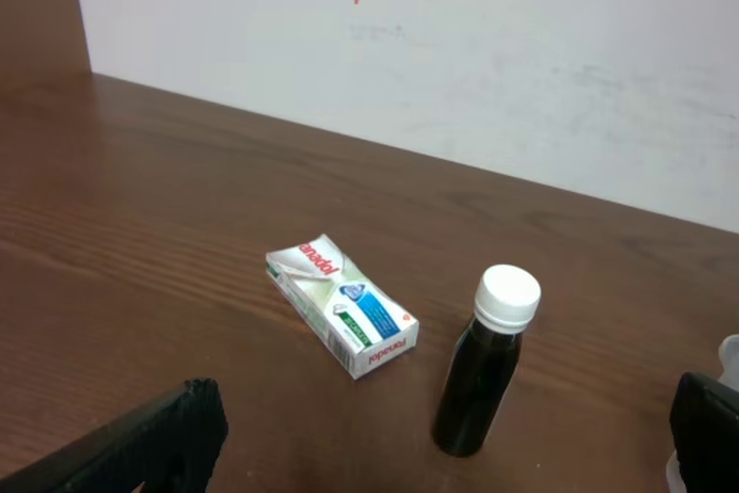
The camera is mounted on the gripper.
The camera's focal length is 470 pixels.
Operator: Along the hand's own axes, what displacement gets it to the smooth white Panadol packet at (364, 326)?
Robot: Left: 45 mm, down: 110 mm and forward: 168 mm.
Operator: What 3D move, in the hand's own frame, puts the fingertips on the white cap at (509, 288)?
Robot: Right: 35 mm, down: 49 mm and forward: 117 mm.
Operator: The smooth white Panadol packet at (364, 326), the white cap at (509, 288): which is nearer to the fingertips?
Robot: The white cap.
